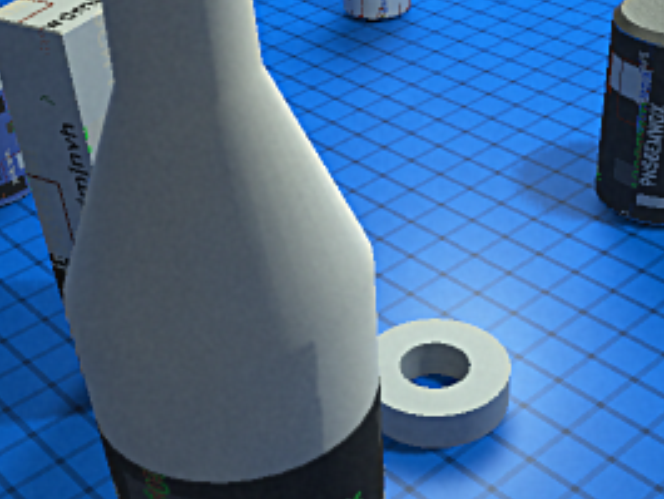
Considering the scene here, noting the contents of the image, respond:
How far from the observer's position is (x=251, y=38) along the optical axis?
0.23 m

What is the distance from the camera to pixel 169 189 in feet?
0.76

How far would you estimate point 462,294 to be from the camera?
0.56 m

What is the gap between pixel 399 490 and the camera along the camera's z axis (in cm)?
45.3

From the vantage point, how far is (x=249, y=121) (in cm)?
23.3
